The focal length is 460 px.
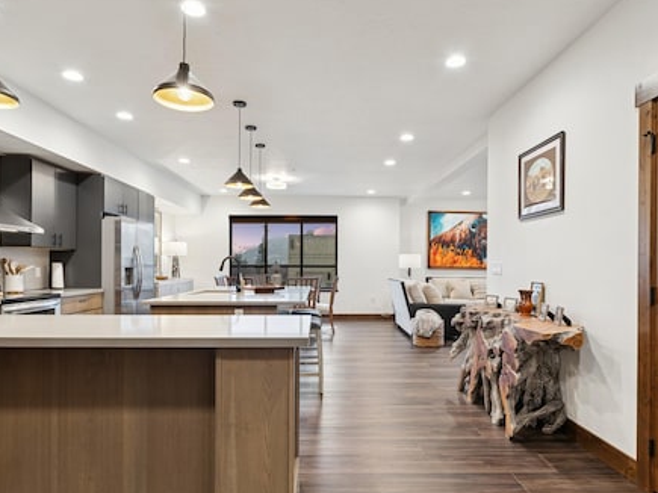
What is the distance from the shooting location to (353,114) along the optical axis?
4698 mm

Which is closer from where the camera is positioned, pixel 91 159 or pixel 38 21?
pixel 38 21

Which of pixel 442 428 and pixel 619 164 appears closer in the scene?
pixel 619 164

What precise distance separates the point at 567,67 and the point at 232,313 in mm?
3208

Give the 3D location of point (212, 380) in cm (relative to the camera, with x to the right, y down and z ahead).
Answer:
(-52, 60, 203)

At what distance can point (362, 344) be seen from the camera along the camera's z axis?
682 centimetres

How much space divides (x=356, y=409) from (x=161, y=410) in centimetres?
201

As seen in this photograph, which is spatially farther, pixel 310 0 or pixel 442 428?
pixel 442 428

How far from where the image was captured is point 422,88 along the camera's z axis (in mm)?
3972

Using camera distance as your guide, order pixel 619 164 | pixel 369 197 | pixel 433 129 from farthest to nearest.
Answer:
1. pixel 369 197
2. pixel 433 129
3. pixel 619 164

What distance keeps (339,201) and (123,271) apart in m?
5.49

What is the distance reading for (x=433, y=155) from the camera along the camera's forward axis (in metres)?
6.35

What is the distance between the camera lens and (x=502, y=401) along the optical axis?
3201 mm

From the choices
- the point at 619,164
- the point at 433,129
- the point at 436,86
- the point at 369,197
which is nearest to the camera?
the point at 619,164

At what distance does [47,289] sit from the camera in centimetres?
532

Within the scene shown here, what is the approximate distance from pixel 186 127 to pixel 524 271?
12.7 feet

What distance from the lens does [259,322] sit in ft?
7.25

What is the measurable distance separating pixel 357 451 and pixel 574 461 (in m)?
1.29

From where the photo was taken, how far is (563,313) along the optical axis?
3156 millimetres

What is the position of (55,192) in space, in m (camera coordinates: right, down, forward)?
(-3.10, -0.60, 5.25)

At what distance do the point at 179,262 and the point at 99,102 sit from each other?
595cm

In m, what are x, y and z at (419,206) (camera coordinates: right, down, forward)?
(2.08, -0.91, 10.53)

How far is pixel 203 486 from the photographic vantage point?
6.68 feet
